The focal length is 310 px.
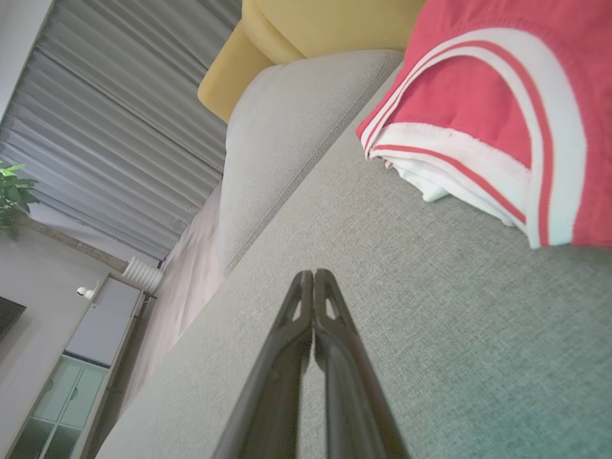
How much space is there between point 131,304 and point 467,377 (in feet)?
10.236

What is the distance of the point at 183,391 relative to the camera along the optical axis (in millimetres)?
324

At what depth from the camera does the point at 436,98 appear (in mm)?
182

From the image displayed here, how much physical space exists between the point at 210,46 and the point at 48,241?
2499mm

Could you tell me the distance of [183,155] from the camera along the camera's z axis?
351.6 cm

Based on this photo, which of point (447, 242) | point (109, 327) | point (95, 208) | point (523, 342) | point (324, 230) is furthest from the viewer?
point (95, 208)

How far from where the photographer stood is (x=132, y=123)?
10.816 feet

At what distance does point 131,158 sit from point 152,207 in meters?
0.575

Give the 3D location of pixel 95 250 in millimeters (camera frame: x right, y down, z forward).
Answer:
(-2091, 214, 3123)

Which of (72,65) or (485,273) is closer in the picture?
(485,273)

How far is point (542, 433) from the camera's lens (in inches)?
3.94

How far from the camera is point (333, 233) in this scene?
259 mm

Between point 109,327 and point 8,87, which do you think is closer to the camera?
point 109,327

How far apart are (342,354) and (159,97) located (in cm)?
376.0

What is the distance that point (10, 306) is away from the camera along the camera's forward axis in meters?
2.259

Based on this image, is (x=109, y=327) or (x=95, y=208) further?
(x=95, y=208)

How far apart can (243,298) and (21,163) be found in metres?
4.133

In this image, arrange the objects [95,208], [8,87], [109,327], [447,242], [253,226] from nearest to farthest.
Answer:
[447,242], [253,226], [109,327], [8,87], [95,208]

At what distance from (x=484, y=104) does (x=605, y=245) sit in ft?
0.279

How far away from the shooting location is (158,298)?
9.551 feet

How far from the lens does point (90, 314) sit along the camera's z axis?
237.7 centimetres

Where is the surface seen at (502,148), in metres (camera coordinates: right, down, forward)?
(0.088, -0.036, 0.141)

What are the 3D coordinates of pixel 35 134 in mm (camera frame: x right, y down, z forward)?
(-2685, -947, 3151)
